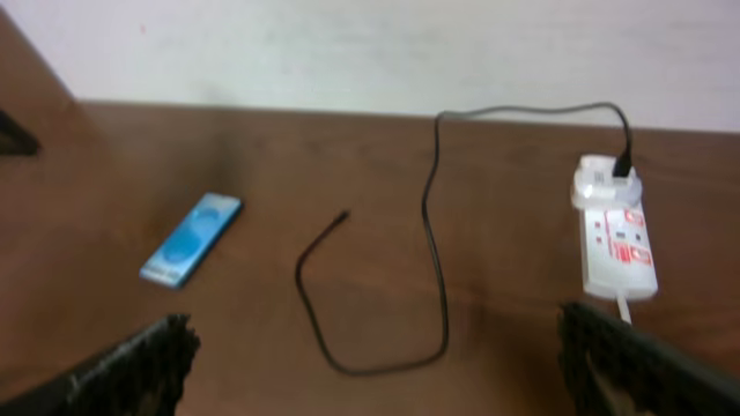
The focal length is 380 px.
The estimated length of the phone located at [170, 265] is 6.2 inches.
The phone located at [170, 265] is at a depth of 19.9 inches.
